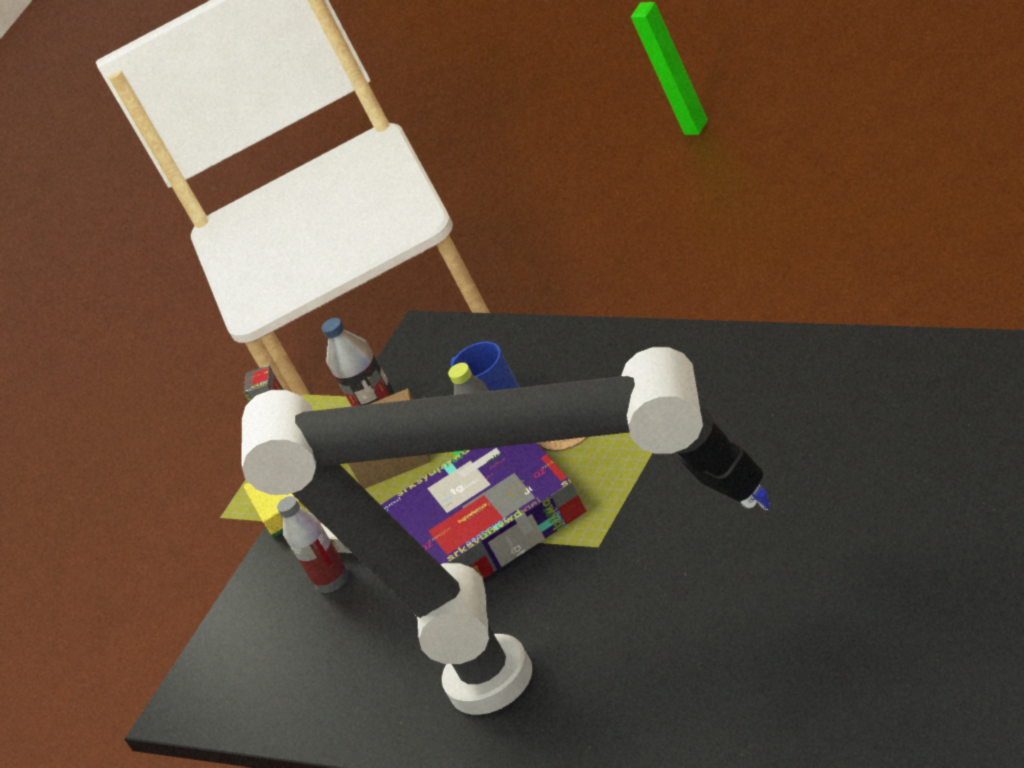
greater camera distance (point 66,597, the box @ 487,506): Point 66,597
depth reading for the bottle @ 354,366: 4.70 meters
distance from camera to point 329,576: 4.52 meters
